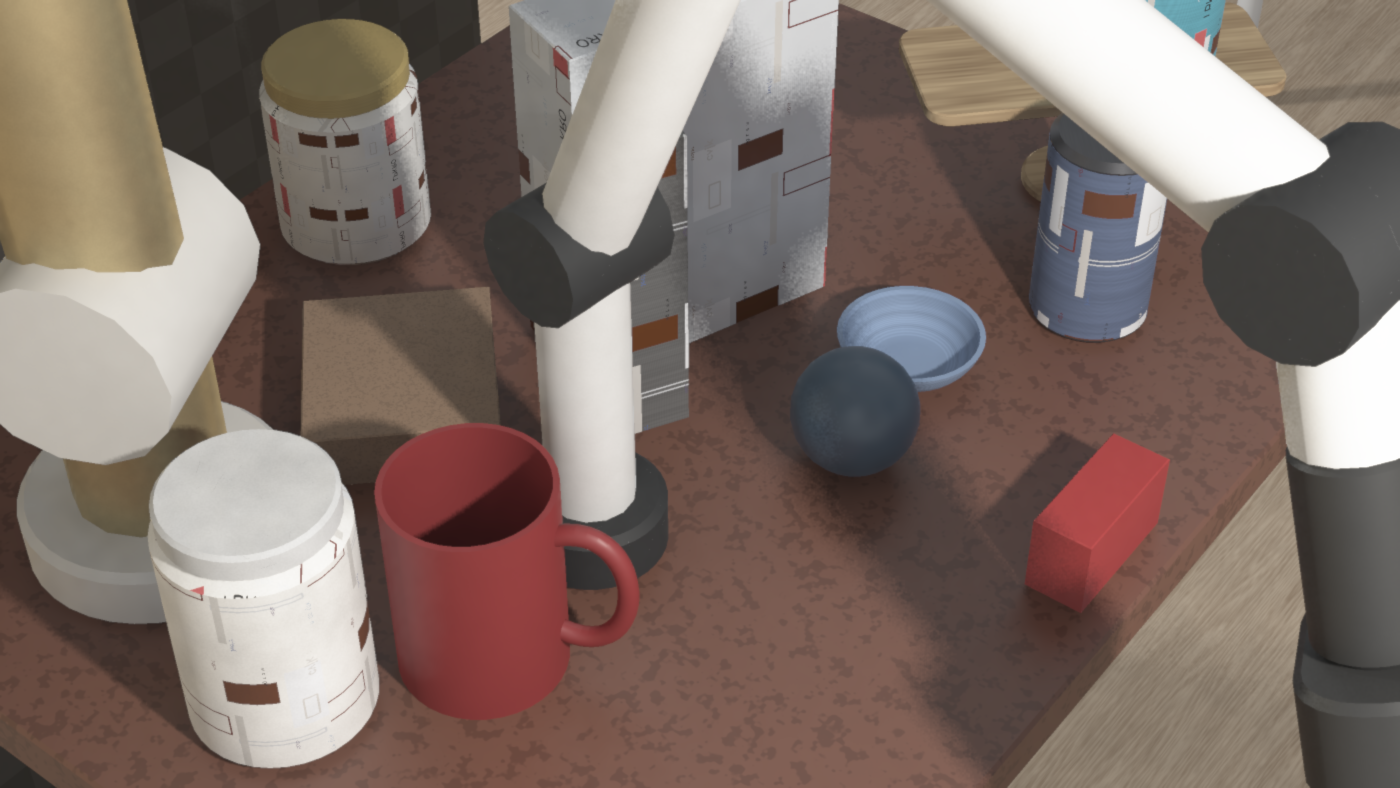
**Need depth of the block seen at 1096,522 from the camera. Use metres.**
1.053 meters

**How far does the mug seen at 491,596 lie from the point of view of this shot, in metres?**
0.968 meters

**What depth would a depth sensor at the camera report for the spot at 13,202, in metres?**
0.933 meters

